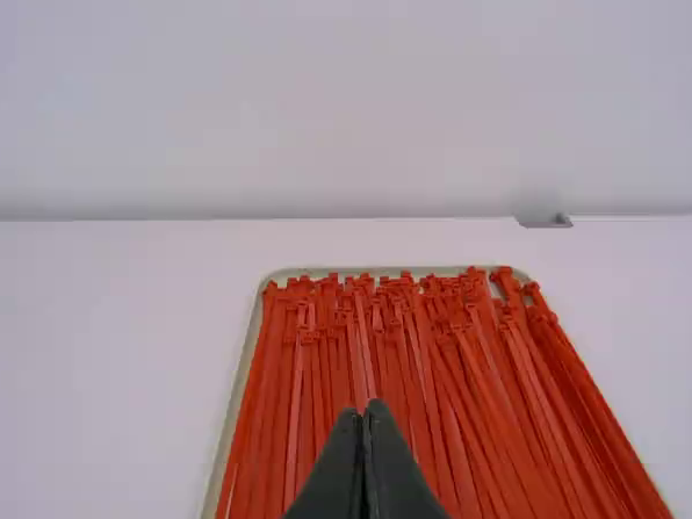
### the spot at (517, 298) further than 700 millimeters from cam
no

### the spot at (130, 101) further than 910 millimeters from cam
no

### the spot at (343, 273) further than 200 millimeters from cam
yes

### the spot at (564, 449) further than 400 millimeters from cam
no

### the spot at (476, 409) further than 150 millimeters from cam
yes

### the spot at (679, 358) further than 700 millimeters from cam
no

